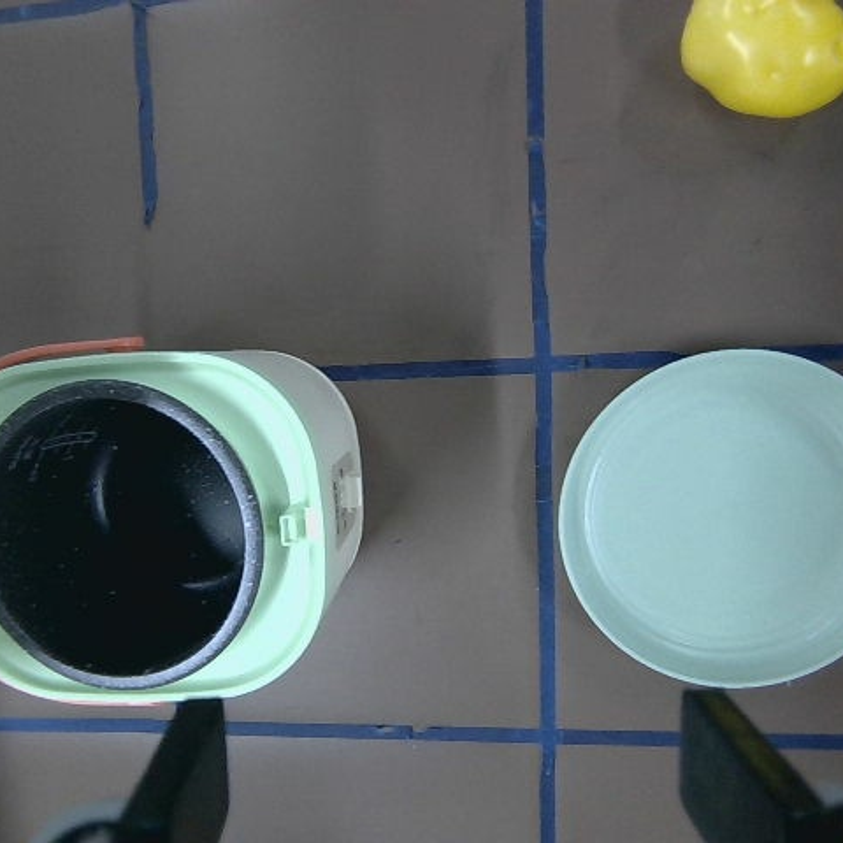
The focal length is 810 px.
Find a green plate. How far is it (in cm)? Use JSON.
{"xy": [742, 492], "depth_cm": 48.3}
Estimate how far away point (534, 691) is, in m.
0.521
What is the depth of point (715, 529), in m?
0.487
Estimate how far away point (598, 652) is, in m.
0.513
